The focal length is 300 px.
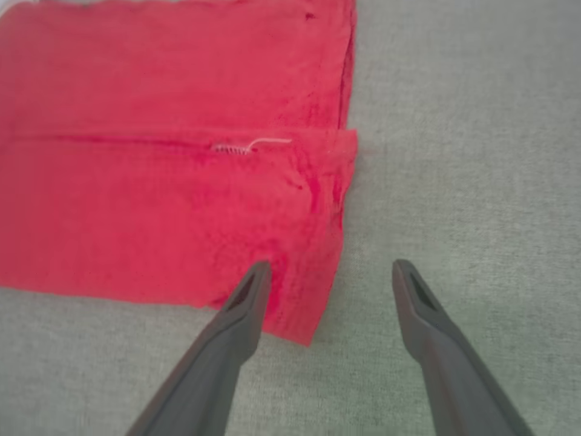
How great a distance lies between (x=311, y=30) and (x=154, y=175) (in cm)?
14.6

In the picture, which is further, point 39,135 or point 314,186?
point 39,135

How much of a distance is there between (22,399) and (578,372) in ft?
0.964

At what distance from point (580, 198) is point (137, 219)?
25.0 centimetres

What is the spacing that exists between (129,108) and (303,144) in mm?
130

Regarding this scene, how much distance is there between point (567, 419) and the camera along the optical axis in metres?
0.118

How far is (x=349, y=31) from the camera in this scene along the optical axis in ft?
0.663

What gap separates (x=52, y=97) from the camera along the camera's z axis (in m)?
0.228

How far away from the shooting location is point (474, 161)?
16.5 cm

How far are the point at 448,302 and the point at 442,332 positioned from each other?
0.275ft

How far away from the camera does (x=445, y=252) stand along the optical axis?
150 mm

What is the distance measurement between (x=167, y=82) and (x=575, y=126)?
0.271 meters

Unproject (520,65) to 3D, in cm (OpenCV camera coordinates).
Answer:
(15.9, -10.7, 18.6)

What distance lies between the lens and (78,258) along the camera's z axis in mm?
184

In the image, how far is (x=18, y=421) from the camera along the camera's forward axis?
0.574ft

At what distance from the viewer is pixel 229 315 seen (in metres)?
0.083

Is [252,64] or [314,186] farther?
[252,64]

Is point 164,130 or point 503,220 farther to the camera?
point 164,130

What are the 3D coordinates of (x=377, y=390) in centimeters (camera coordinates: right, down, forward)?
(4.2, 8.3, 13.9)

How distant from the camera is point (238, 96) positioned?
0.664ft

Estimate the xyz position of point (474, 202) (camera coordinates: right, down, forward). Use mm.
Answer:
(103, -9, 156)
